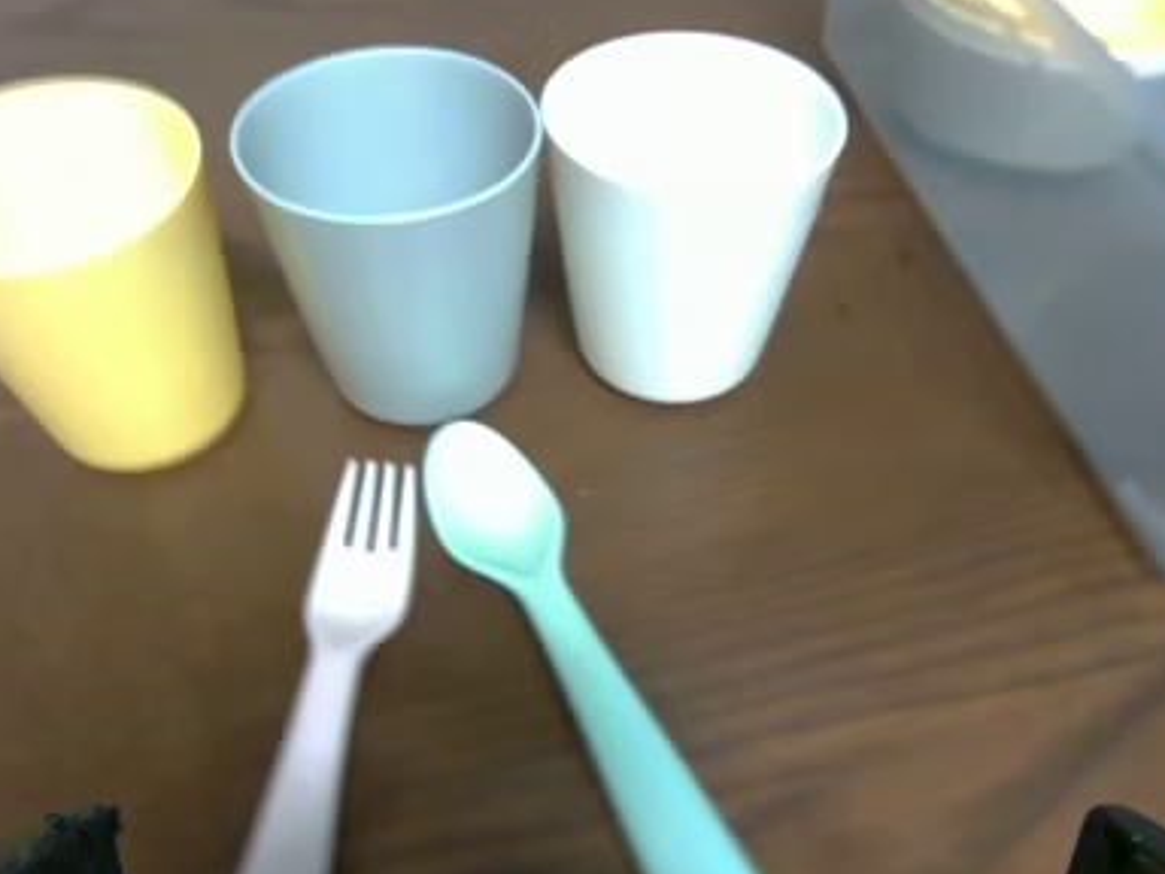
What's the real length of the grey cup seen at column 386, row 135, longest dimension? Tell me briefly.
I'd put the grey cup seen at column 386, row 135 at 10 centimetres.

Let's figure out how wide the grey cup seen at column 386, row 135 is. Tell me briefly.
Maybe 7 centimetres.

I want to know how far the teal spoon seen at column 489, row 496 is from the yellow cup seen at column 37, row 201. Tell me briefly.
The distance is about 15 centimetres.

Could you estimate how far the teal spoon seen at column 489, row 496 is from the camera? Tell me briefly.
The camera is 27 centimetres from the teal spoon seen at column 489, row 496.

